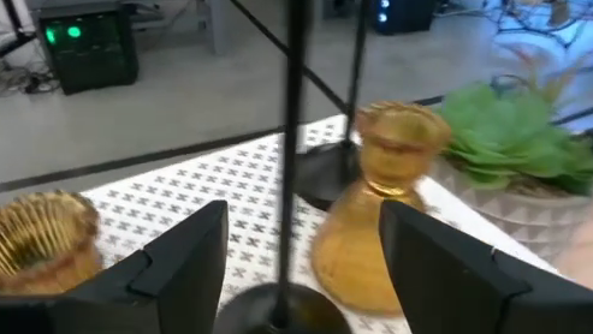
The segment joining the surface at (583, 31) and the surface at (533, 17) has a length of 0.49 meters.
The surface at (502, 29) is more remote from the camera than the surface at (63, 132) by 1.35 meters.
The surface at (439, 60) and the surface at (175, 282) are 3.18 meters apart.
